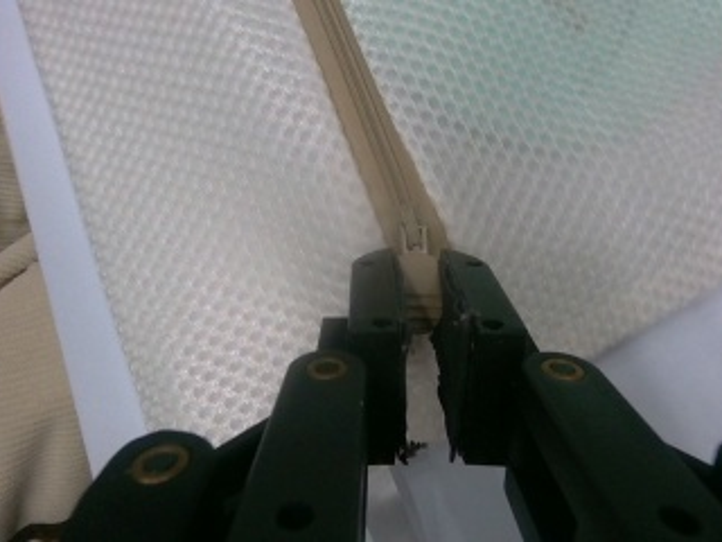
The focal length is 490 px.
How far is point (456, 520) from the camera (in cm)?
12.6
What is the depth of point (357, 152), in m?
0.134
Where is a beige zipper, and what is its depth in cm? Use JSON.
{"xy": [411, 229], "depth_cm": 11.0}
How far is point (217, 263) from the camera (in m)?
0.136
